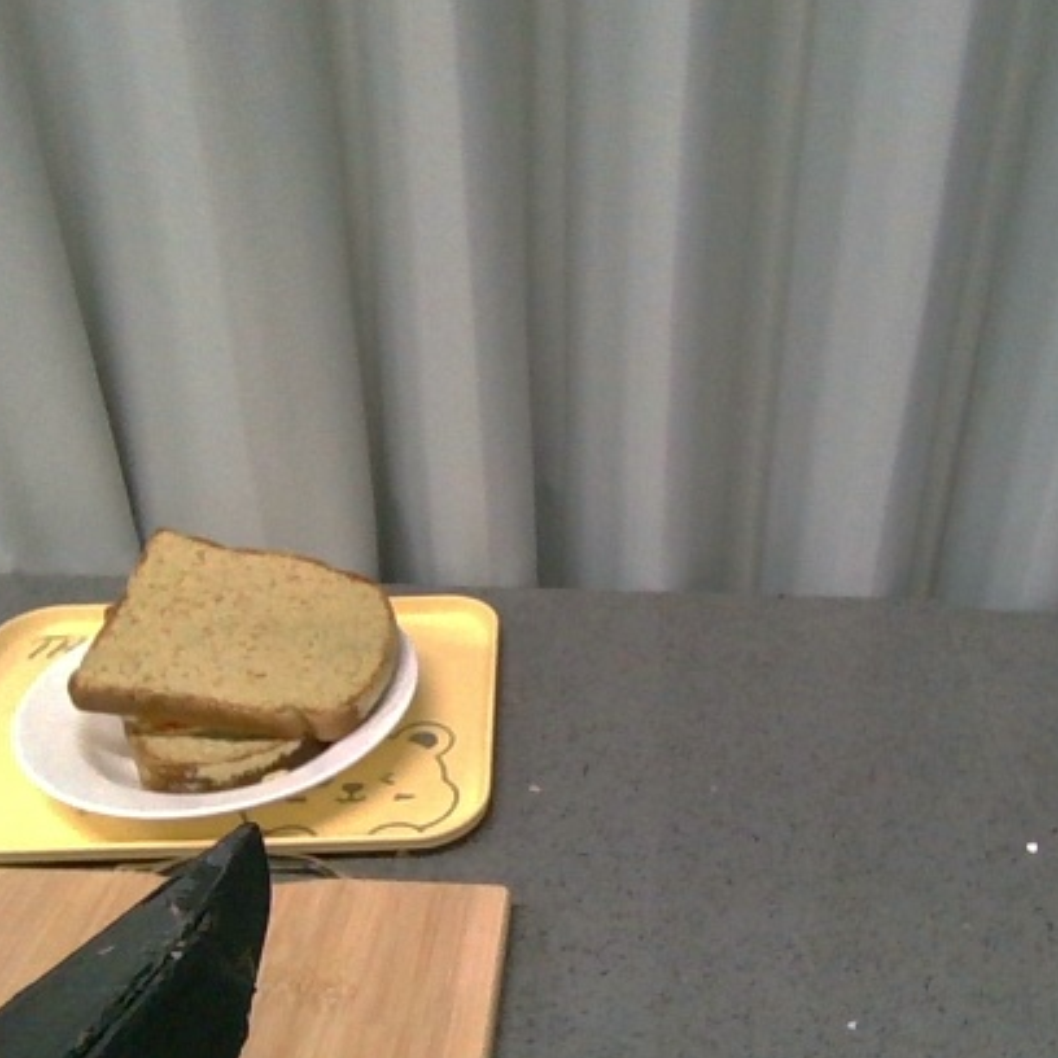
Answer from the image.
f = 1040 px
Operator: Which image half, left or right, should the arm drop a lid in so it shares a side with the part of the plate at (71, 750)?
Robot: left
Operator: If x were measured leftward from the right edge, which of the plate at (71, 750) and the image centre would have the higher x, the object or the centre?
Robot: the object
